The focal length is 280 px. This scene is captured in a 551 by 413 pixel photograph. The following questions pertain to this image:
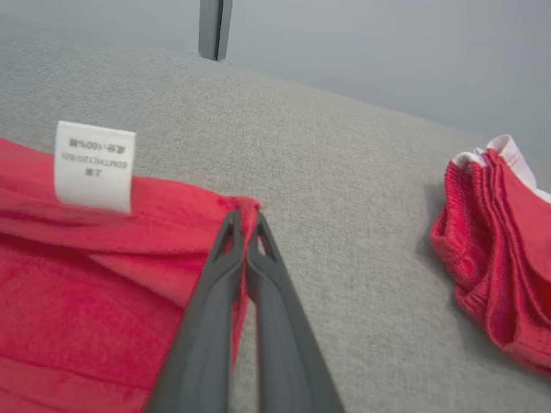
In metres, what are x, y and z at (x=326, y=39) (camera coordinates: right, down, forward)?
(0.099, -0.325, 0.550)

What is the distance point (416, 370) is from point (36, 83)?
334 millimetres

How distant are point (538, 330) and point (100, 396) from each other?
0.637 feet

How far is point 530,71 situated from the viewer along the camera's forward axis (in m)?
0.53

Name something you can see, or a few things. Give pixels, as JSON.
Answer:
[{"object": "care label", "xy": [94, 166]}]

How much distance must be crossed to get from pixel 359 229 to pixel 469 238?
2.58 inches

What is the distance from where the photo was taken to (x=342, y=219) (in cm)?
19.6

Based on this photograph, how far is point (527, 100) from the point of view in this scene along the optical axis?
1.863 feet

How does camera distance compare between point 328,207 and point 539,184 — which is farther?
point 539,184

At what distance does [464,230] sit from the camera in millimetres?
186

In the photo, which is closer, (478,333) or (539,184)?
(478,333)

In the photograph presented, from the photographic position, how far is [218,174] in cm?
19.3

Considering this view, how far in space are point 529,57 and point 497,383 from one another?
0.61 m

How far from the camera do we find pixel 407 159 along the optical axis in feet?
0.88

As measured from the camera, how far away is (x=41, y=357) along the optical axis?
4.00 inches

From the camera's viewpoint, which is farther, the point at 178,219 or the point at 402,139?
the point at 402,139

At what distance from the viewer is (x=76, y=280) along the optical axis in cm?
12.3

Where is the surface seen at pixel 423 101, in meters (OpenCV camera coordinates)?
(0.303, -0.217, 0.604)
